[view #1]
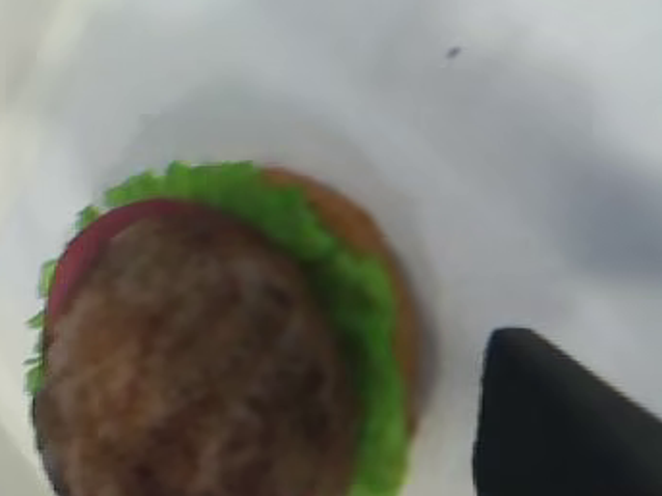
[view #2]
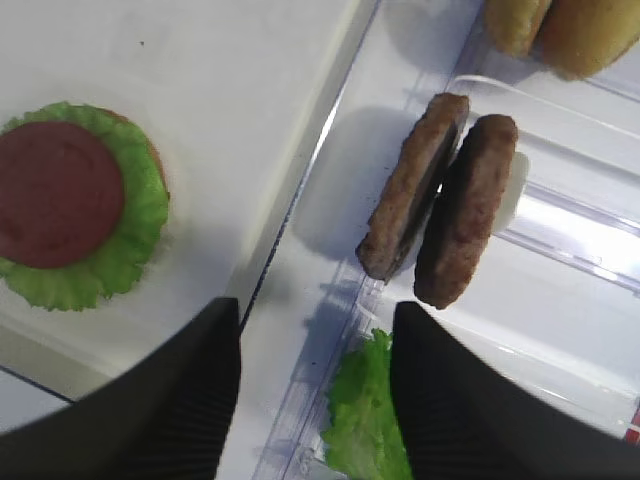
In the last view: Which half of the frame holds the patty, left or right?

right

